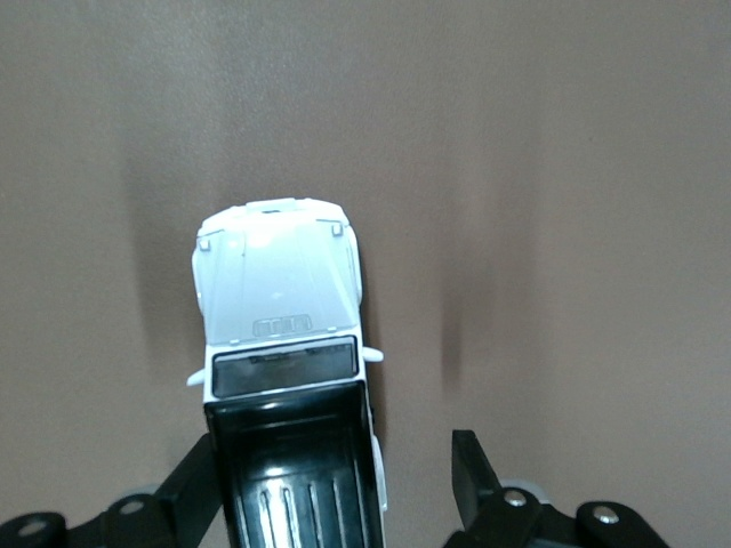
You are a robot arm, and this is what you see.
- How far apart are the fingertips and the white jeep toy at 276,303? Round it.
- I estimate 7 centimeters.
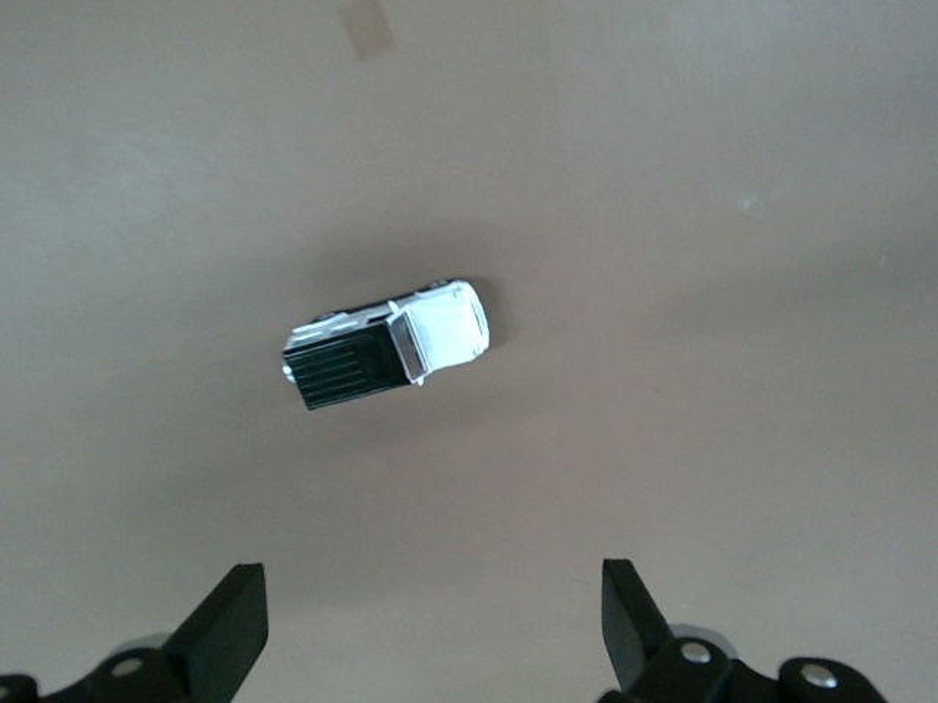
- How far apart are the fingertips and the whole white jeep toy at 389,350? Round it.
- I estimate 19 centimeters.
